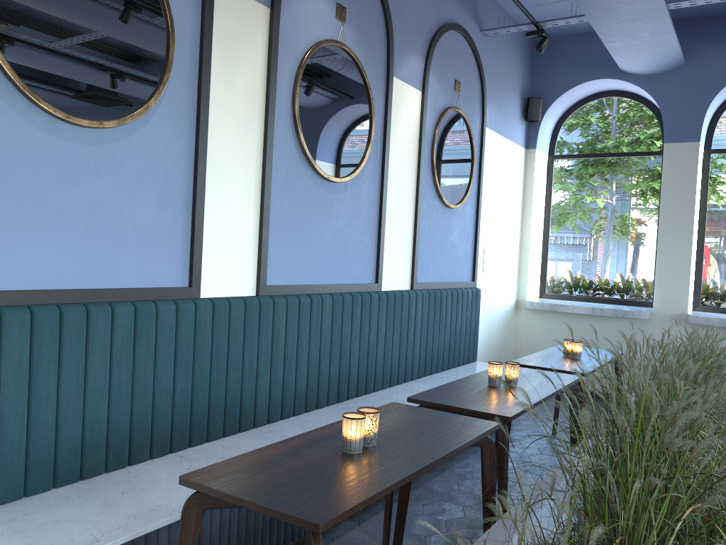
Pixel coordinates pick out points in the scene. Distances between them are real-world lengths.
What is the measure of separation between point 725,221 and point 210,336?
18.6 feet

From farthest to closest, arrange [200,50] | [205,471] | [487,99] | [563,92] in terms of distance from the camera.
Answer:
[563,92] → [487,99] → [200,50] → [205,471]

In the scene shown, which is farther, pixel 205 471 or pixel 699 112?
pixel 699 112

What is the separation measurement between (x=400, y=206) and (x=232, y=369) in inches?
80.0

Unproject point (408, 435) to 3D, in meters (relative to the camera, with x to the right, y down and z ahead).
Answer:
(0.17, 0.59, 2.29)

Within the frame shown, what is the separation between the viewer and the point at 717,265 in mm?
6483

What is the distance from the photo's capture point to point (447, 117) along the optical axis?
206 inches

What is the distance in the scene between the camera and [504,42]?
6.27 metres

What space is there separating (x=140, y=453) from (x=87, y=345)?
1.84ft

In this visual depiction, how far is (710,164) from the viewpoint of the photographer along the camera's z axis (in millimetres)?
6525

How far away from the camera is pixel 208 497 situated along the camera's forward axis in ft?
5.81

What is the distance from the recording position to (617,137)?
276 inches

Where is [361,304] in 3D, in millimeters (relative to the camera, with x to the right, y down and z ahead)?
(-12, 209, 4167)

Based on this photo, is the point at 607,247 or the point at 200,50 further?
the point at 607,247

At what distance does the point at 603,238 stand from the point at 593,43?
2106 millimetres

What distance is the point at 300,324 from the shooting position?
11.9 feet

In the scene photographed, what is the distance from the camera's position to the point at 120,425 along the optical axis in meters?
2.61

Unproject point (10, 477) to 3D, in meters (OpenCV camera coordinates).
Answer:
(-1.25, 0.73, 2.23)

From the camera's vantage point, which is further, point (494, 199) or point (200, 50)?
point (494, 199)

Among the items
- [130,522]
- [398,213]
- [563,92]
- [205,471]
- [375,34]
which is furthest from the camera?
[563,92]

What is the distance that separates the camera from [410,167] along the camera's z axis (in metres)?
4.78

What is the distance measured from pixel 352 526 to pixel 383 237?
1.98m

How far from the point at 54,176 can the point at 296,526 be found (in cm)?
182
